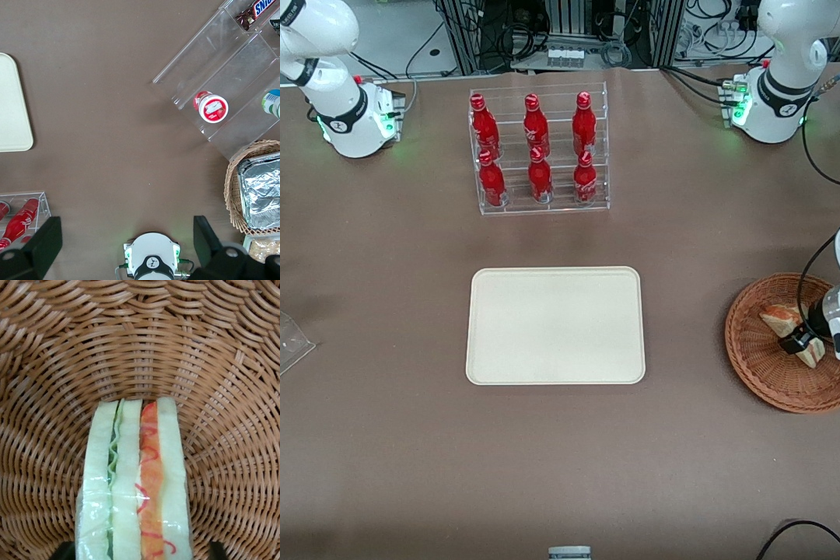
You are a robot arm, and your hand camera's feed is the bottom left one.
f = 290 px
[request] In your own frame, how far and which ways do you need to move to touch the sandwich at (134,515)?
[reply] Left by 0.2 centimeters, up by 3.2 centimeters and back by 2.8 centimeters
